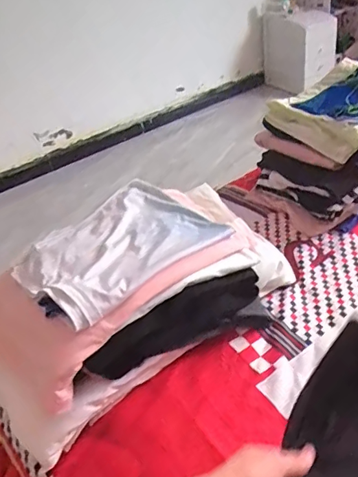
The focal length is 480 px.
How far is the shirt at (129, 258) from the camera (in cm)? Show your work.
Opposite edges: (12, 275), (232, 231)
Actual size ≈ 35.4 cm
Apparent size = sqrt((232 - 12)^2 + (275 - 231)^2) = 224 px
Depth = focal length * actual size / apparent size = 480 * 35.4 / 224 = 75.9 cm
